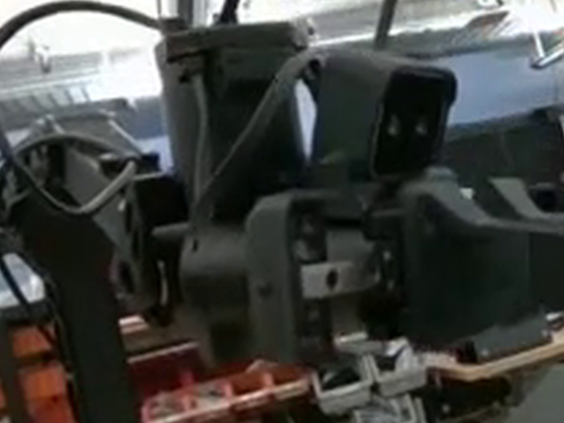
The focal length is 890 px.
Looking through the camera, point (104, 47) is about 4.836m away.
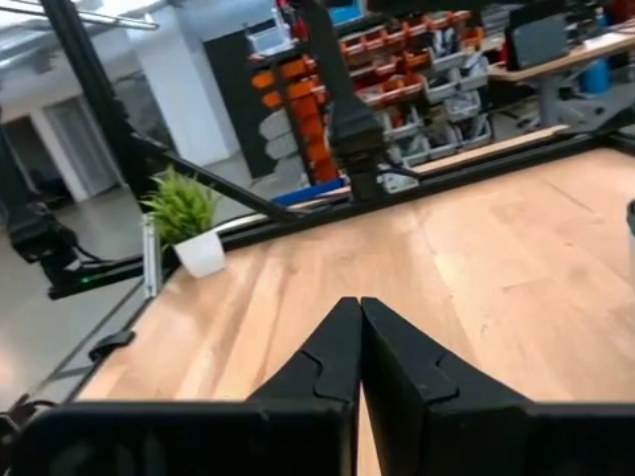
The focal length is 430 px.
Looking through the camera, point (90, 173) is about 4.704m away.
